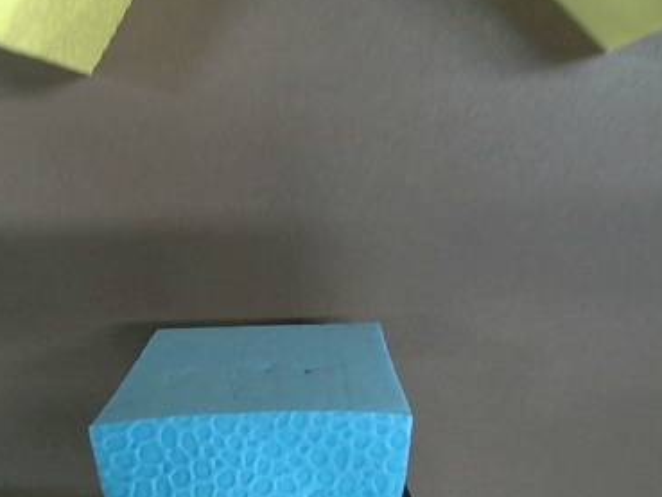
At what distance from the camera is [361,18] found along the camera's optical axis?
204 mm

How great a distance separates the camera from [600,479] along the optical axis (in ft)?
0.72

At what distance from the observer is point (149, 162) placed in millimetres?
210

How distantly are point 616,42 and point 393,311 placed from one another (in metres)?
0.10

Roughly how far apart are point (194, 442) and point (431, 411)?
11.0 centimetres

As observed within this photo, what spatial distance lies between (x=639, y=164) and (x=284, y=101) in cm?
10.7

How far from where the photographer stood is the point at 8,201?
213 millimetres

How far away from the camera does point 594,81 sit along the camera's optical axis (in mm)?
205

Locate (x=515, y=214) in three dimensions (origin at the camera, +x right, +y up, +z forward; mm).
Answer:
(55, 10, 210)

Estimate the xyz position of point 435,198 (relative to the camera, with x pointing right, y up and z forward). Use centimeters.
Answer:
(3.1, 1.5, 21.0)

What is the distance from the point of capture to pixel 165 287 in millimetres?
215

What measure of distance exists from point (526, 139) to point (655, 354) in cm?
7.7

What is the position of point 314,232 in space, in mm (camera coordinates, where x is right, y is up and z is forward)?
(-5, 5, 211)

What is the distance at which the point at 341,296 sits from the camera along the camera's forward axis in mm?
214

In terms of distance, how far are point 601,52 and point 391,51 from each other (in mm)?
61

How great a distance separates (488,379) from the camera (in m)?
0.22

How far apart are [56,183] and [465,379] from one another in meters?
0.14

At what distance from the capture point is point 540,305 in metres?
0.21
